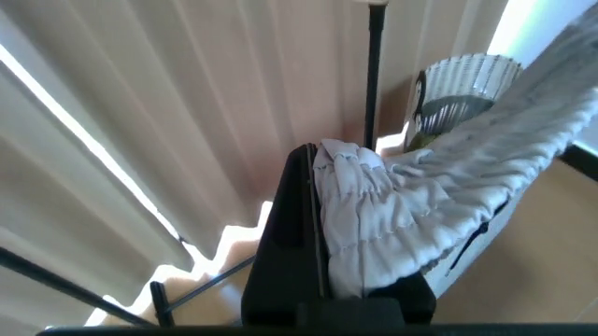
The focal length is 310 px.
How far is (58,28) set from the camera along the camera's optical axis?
0.50 metres

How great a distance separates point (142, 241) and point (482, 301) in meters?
1.02

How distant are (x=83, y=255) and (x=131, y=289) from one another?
253 millimetres

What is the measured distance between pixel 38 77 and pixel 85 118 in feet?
0.32

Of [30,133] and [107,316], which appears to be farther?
[107,316]

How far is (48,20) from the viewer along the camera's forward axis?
1.592 feet

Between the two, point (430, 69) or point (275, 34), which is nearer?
point (275, 34)

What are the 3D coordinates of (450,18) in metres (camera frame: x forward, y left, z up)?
(0.982, -0.511, 0.473)

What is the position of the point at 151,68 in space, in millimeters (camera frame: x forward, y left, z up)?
(591, 271, 185)

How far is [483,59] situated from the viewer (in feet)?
3.09

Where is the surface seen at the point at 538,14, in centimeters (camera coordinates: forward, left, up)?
(103.3, -83.9, 51.0)

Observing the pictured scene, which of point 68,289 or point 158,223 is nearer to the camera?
point 68,289

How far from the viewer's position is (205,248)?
1032mm

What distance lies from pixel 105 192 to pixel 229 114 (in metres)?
0.35

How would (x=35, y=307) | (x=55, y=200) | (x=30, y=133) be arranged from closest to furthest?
(x=30, y=133)
(x=55, y=200)
(x=35, y=307)

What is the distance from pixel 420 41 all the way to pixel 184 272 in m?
1.10

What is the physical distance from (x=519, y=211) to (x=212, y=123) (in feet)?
3.46

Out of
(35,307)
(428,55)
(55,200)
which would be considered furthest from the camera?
(428,55)

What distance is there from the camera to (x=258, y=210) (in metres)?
1.09

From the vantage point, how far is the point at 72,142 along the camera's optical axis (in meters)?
0.60

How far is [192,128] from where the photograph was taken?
2.341 ft

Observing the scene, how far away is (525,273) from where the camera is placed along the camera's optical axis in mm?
919

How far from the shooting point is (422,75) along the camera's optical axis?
2.623 ft
